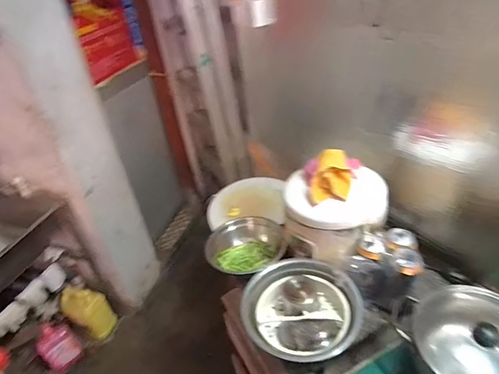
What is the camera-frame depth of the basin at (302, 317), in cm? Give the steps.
Opposite edges: (240, 310), (365, 310)
Real size parallel to the image plane: about 29.7 cm
Size in pixels = 365 - 240 = 125 px
Focal length: about 340 px
Depth = focal length * real size / size in pixels = 340 * 29.7 / 125 = 80.8 cm
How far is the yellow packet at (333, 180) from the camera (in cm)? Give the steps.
Opposite edges: (330, 149), (330, 198)
Real size parallel to the image plane: about 12.4 cm
Size in pixels = 198 - 149 = 49 px
Depth = focal length * real size / size in pixels = 340 * 12.4 / 49 = 86.0 cm
